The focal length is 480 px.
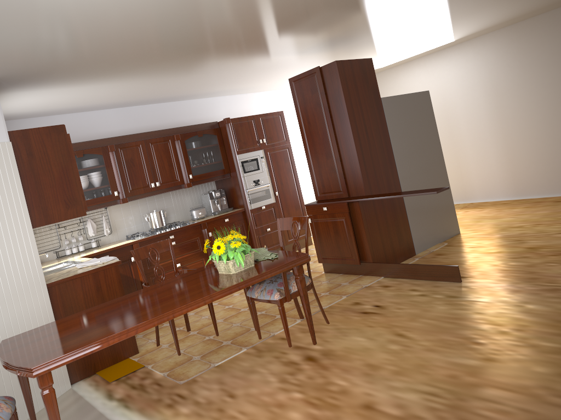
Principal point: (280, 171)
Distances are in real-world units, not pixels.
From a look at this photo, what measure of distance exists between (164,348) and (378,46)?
14.0 feet

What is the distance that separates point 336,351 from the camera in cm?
329

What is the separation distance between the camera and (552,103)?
6.51m

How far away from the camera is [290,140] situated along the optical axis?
310 inches

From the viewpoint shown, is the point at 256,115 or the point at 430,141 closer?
the point at 430,141

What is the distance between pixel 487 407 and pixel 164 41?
3.19 m

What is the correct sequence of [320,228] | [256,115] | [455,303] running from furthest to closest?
[256,115] → [320,228] → [455,303]

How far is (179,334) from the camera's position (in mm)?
4401

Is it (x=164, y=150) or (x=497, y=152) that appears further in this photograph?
(x=497, y=152)

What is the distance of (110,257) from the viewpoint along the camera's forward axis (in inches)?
169

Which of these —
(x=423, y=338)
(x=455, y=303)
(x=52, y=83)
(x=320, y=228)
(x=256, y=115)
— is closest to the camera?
(x=423, y=338)

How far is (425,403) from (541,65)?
5.58 metres

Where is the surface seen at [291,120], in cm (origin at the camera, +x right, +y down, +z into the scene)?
(18, -83, 794)

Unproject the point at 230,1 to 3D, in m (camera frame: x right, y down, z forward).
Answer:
(-0.33, -1.12, 3.20)

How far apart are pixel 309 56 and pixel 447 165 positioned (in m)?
3.50

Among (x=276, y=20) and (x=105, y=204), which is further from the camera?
(x=105, y=204)

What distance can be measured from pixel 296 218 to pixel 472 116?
5063 mm

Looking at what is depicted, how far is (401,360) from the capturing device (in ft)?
9.68

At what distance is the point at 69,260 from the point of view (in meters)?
4.96

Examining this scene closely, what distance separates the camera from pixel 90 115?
5.95 m

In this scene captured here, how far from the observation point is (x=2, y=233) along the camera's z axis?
345cm

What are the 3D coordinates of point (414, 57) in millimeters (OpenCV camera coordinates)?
(2153, -1822, 7753)

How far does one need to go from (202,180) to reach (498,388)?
4508 millimetres
